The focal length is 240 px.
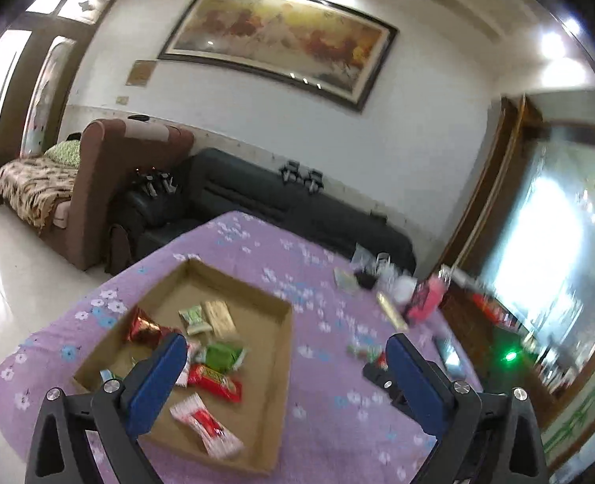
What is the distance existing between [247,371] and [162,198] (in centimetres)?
131.5

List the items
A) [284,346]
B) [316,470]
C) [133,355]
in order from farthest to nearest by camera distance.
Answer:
[284,346]
[133,355]
[316,470]

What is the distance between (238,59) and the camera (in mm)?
1523

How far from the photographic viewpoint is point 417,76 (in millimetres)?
1488

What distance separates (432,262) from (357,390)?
1.982 m

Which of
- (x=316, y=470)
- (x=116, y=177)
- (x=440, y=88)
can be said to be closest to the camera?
(x=316, y=470)

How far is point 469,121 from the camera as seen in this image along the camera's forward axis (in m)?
1.546

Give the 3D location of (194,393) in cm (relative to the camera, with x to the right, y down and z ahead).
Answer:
(-11.2, 16.4, 20.9)

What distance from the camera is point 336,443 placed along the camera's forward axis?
222mm

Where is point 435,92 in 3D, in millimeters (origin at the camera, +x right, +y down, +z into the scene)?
(1159, -1282, 1514)

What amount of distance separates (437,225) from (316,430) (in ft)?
6.711

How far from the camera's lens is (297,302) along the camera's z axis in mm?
493

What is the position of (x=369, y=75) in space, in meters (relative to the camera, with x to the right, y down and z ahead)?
(0.574, -1.322, 1.525)

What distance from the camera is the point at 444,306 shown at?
1.404 metres

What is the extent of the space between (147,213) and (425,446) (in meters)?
1.423

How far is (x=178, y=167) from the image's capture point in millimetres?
1586

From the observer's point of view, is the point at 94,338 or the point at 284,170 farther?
the point at 284,170

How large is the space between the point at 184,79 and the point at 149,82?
15.57 inches

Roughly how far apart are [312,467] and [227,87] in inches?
85.13

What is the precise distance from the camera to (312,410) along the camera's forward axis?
263 mm

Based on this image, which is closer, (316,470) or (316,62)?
(316,470)

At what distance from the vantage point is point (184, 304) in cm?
33.5

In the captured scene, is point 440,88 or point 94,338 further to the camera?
point 440,88
